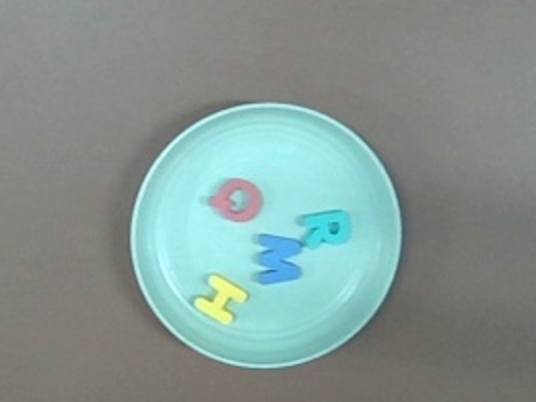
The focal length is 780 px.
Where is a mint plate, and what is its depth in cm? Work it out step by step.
Position in the image: (303, 321)
Opposite edges: (131, 236), (401, 236)
Size in pixels = 401 − 131 = 270 px
Physical size ≈ 20.1 cm
Depth = focal length × physical size / size in pixels = 780 × 20.1 / 270 = 58.1 cm
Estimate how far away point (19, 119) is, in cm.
57.4
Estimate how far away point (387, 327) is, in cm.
62.0
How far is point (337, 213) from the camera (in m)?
0.59
